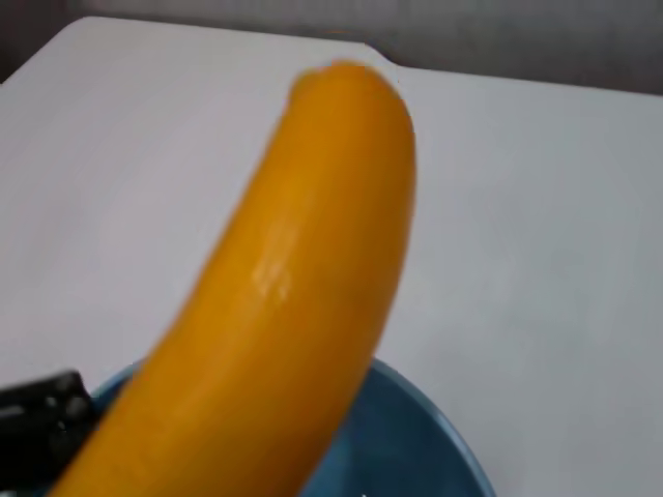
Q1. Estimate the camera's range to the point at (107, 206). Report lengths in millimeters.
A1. Roughly 493 millimetres

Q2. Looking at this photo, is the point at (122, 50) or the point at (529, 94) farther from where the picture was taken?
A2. The point at (122, 50)

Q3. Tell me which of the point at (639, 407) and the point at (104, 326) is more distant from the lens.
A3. The point at (104, 326)

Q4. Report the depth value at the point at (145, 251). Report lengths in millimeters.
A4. Roughly 455 millimetres

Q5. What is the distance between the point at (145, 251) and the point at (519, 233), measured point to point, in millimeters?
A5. Roughly 260 millimetres

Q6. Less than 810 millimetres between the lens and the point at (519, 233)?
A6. Yes

